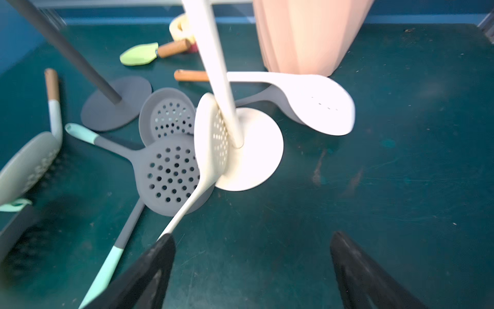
* **alignment offset from the gripper axis to the cream skimmer near x=212, y=138:** 4.5 centimeters left, 0.6 centimeters up.
* **the cream skimmer near x=212, y=138 offset from the jaw tips along pointing direction:** 11.6 centimeters.
